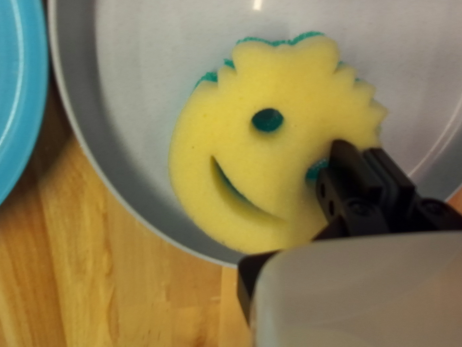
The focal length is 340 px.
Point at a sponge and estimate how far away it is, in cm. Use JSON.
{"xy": [276, 173], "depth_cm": 15.5}
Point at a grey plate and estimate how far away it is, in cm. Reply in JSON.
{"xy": [135, 96], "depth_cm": 17.6}
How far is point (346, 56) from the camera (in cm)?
19.0
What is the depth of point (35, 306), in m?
0.213
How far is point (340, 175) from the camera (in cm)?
13.8
